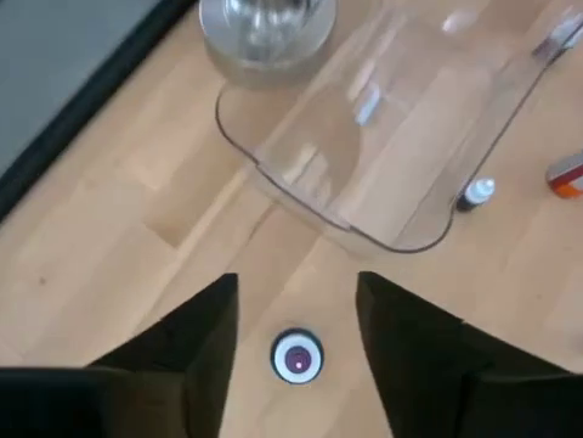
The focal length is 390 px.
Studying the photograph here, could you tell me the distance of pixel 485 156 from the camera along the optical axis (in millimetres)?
365

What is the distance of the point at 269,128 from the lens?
1.200 ft

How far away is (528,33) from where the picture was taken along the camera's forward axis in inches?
15.76

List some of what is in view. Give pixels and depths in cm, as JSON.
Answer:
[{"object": "purple cap", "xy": [296, 358], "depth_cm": 30.2}]

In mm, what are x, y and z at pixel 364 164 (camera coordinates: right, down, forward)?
(65, -48, 359)

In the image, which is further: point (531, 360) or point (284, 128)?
point (284, 128)

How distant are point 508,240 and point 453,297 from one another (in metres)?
0.070

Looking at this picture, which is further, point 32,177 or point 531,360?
point 32,177

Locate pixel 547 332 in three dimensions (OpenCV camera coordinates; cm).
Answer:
(20.6, 9.2, 32.9)

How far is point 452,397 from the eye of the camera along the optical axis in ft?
0.209

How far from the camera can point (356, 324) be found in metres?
0.326

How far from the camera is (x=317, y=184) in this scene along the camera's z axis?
354 mm

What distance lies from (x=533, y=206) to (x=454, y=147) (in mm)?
83

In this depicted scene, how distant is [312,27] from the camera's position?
0.363 meters

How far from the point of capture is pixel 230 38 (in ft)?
1.174

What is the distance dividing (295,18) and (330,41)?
0.049 meters

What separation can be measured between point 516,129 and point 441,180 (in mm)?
89
